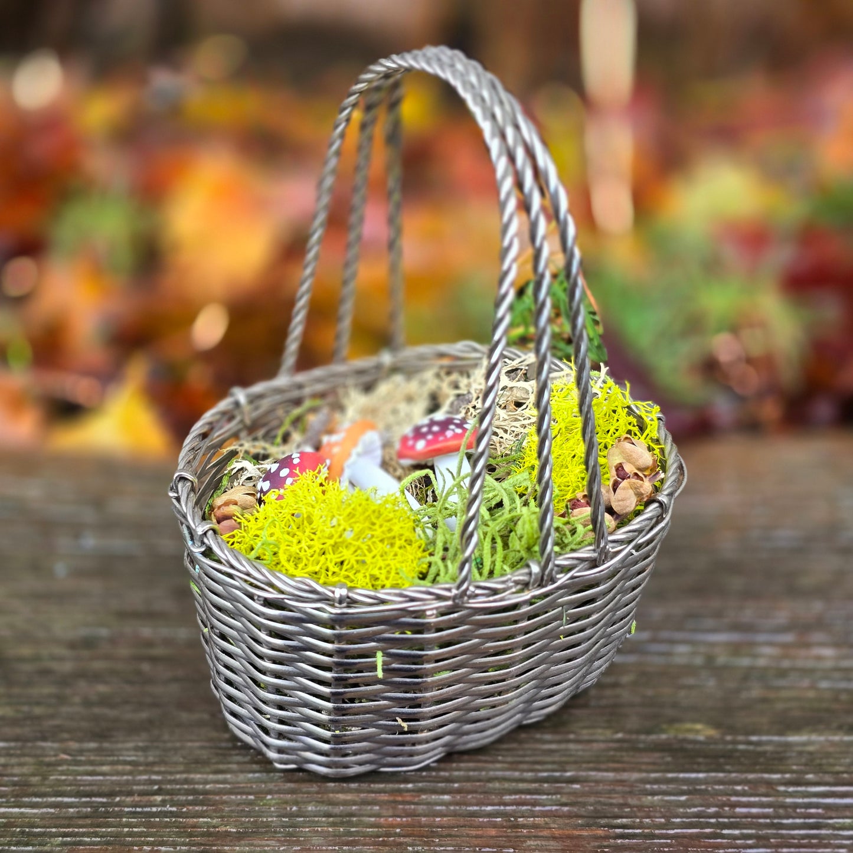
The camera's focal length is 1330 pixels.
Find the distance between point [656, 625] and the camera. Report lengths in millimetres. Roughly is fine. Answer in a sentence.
I'd say 579 millimetres.
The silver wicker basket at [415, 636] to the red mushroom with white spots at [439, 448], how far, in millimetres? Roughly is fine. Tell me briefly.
Just about 88 millimetres.
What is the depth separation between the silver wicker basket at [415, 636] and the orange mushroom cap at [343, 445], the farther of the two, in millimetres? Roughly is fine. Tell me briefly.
Approximately 85 millimetres.
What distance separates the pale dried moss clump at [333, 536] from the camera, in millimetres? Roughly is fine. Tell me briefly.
Roughly 457 millimetres.
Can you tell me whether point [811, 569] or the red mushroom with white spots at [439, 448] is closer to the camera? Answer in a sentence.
The red mushroom with white spots at [439, 448] is nearer the lens.
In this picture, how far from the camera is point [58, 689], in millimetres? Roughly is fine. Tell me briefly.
Around 531 millimetres.
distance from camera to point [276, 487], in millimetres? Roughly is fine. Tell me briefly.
489 millimetres or so.
